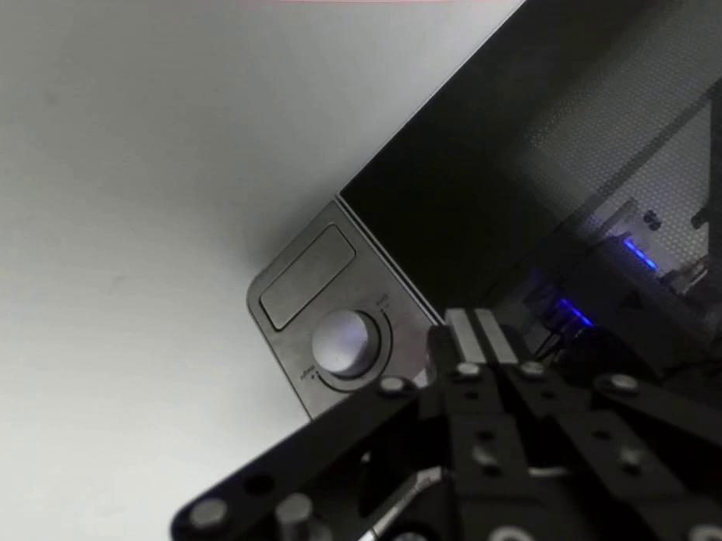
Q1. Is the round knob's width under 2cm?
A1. Nope

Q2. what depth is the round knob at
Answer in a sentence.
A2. From the viewpoint of this photo, the round knob is 24.3cm away.

